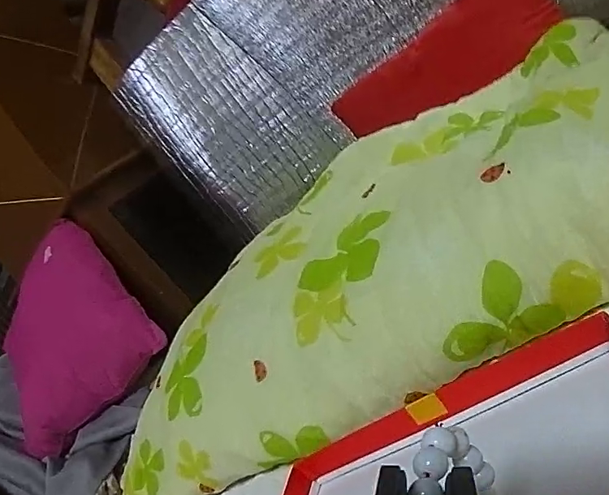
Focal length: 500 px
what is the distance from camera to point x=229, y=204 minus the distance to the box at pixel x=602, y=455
approximately 0.908m
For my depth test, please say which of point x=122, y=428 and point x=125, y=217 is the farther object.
point x=125, y=217
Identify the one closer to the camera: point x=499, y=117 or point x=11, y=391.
point x=499, y=117
